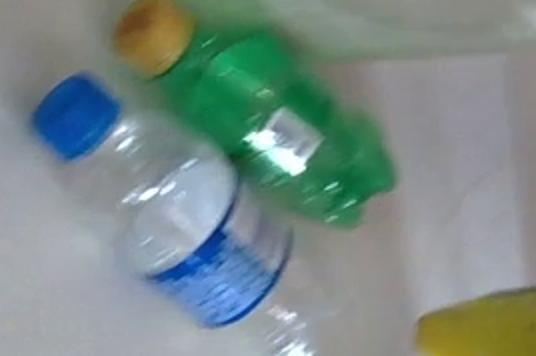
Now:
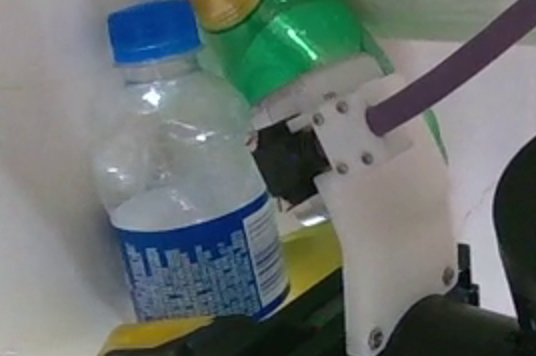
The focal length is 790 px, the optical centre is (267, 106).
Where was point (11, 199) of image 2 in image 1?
out of view
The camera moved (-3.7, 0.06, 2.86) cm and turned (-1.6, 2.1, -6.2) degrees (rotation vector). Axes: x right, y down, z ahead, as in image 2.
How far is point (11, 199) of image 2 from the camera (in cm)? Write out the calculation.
Same point in image 1: out of view, so can't triangulate
Depth by eye ≈ 26.0 cm
